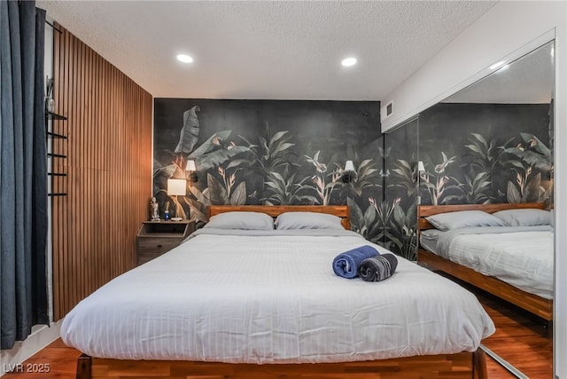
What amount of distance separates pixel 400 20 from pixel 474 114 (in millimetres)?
875

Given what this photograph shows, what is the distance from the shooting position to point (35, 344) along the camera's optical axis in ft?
6.55

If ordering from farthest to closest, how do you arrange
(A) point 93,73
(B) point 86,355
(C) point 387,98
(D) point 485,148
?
(C) point 387,98
(A) point 93,73
(D) point 485,148
(B) point 86,355

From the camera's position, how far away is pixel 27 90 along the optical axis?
6.06 ft

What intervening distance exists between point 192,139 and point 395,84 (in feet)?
8.64

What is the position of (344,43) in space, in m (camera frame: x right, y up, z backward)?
(0.51, 1.23, -2.42)

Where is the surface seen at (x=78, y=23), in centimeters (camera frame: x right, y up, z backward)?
(-156, 126, -220)

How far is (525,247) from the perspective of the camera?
1676 mm

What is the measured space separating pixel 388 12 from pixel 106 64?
2593 mm

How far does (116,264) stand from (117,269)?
0.20 feet

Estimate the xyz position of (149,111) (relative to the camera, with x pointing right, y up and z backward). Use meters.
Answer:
(-1.75, 1.02, -3.76)

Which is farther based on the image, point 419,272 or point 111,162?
point 111,162

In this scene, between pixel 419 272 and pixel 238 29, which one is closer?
pixel 419 272

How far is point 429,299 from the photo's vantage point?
4.51ft

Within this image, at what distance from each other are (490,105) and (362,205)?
2180 mm

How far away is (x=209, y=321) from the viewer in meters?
1.30

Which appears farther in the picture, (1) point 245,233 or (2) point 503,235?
(1) point 245,233

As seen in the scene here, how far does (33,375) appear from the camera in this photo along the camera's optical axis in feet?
5.76

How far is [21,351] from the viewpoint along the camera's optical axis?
6.15 feet

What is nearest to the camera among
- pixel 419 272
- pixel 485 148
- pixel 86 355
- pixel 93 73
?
pixel 86 355

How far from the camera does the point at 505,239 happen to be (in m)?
1.86

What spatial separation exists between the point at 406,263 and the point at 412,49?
6.07 ft

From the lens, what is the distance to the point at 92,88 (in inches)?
104
